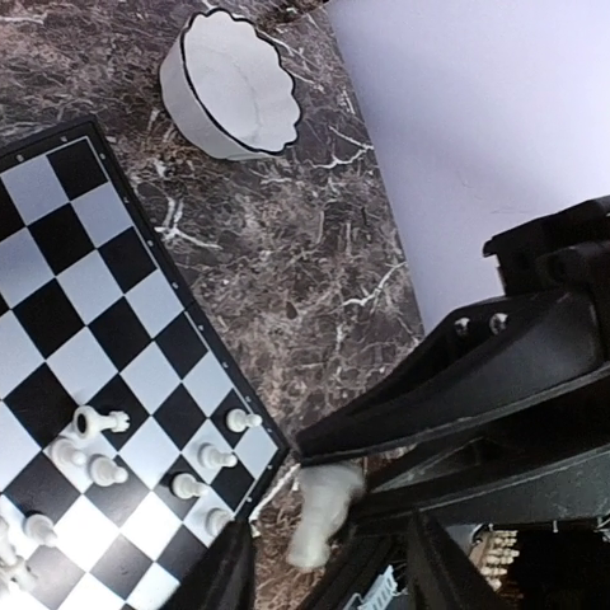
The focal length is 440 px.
**In this wrist-cam shot, is the small cream pawn seen at x=186, y=488 right of the fingers?**
no

**In this wrist-cam shot, is the white bowl seen at x=228, y=98 right of the fingers?**
no

**In this wrist-cam shot, is the board seen at x=61, y=308 right of the fingers?**
no

**To point my fingers straight at the white bowl seen at x=228, y=98, up or down in my image? Tell me briefly.**
Looks like up.

**Tell me whether the board seen at x=61, y=308 is above or below the gripper axis in the wrist view, and how far. Tell me briefly.**
It's 0.4 cm up.

**Project the fingertip-to-board seen at x=61, y=308 vector onto the approach axis: how long is it? Tell me briefly.**
12.1 cm from the fingertips.

**In the direction the gripper is pointing, how far off is the white bowl seen at x=228, y=98? Tell me briefly.**
Estimated 33.2 cm.

